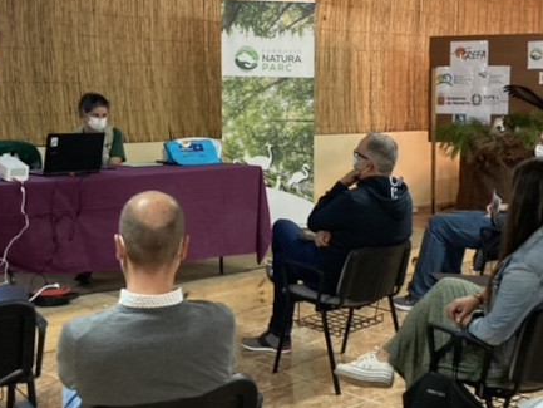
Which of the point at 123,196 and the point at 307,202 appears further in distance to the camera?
the point at 307,202

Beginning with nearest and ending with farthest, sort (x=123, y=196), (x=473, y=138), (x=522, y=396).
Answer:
1. (x=522, y=396)
2. (x=123, y=196)
3. (x=473, y=138)

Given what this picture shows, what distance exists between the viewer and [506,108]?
27.2ft

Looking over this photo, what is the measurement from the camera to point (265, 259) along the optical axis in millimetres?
6238

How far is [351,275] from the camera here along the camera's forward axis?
12.9 feet

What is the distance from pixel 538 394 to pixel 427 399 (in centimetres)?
146

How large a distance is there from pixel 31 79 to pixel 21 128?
40 cm

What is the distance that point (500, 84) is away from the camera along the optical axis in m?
8.33

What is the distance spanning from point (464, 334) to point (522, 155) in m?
5.33

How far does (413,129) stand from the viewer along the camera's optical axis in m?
9.95

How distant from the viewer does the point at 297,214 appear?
7534 mm

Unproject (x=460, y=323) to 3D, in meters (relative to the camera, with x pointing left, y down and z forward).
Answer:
(-0.66, 0.41, 2.98)

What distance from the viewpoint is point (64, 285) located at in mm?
5438

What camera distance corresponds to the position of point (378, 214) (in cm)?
396

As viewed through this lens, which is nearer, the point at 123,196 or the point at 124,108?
the point at 123,196

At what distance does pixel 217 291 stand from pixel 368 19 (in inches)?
192

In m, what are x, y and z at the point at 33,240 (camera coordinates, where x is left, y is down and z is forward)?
(1.29, 0.19, 4.69)

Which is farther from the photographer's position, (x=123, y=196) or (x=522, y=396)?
(x=123, y=196)

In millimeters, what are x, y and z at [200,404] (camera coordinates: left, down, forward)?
(159, 448, 1951)

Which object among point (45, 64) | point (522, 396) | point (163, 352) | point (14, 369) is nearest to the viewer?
point (163, 352)

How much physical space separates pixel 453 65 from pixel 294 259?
494cm

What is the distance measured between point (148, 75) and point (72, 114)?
2.69ft

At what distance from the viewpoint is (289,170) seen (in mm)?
7462
